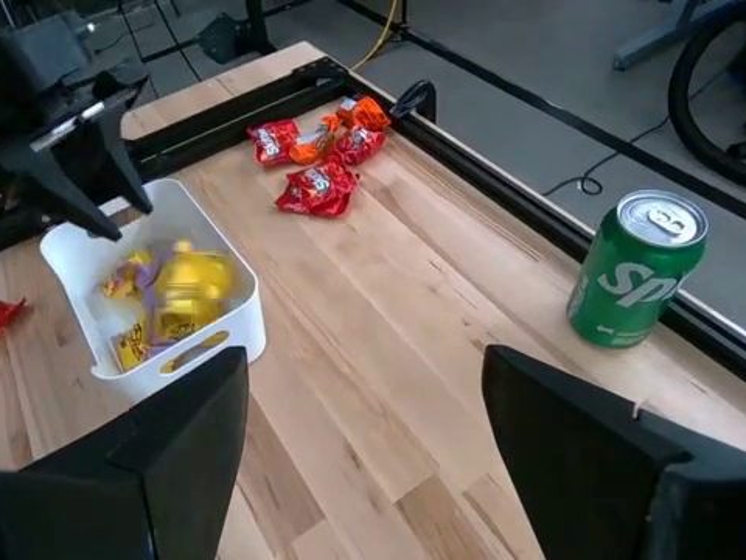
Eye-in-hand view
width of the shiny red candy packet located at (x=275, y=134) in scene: 5.2 centimeters.
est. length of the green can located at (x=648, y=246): 12.4 centimeters.
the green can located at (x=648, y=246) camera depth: 32.7 centimeters.
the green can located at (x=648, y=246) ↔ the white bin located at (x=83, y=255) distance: 47.2 centimeters.
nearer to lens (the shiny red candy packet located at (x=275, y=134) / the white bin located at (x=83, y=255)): The white bin.
